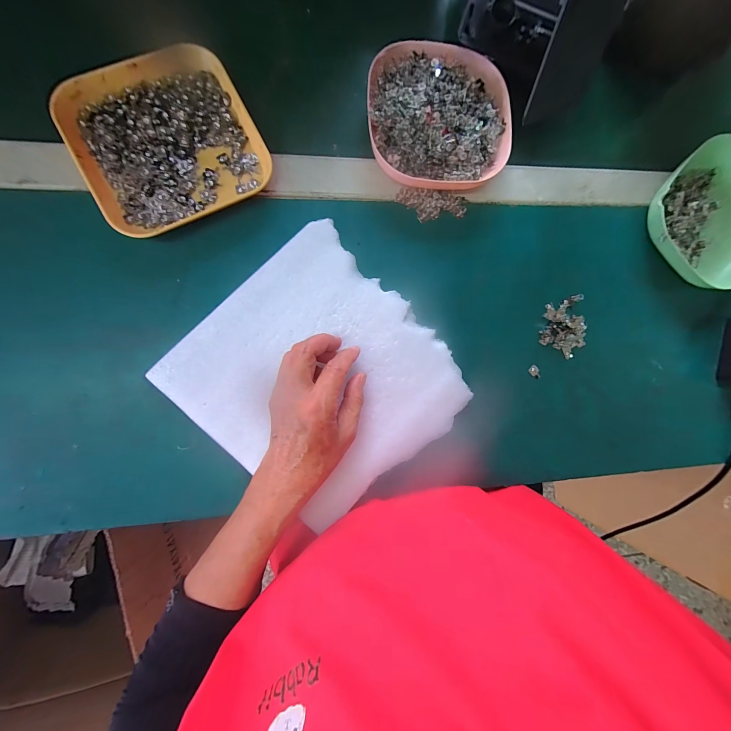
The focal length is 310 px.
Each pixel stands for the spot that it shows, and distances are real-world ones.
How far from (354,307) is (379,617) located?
9.41 inches

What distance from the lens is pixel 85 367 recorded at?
282mm

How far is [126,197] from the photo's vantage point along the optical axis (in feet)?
0.875

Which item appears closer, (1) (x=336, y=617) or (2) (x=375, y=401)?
(1) (x=336, y=617)

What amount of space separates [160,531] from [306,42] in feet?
2.071

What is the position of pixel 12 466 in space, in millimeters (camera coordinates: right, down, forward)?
(-307, 88, 268)

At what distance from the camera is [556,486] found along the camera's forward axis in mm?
1134

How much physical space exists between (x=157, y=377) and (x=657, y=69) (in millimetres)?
626

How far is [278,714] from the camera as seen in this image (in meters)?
0.181

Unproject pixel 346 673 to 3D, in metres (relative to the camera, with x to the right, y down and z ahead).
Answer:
(-0.011, 0.175, 0.175)

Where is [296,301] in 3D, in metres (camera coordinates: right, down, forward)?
(-0.065, -0.059, 0.288)

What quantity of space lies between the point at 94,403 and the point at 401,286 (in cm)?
31.1

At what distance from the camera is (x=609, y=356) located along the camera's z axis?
1.130 feet

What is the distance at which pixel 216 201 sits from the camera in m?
0.279

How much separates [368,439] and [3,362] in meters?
0.342

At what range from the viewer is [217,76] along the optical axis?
0.913ft

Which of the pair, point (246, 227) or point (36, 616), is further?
point (36, 616)

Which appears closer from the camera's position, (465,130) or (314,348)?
(314,348)

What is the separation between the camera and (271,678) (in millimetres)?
198

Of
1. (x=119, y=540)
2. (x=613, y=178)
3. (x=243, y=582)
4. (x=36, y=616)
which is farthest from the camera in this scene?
(x=36, y=616)

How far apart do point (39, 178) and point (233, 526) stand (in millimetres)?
347

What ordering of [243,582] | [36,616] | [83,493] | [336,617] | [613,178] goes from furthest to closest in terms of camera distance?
[36,616] > [613,178] > [83,493] > [243,582] > [336,617]

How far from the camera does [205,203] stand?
10.92 inches
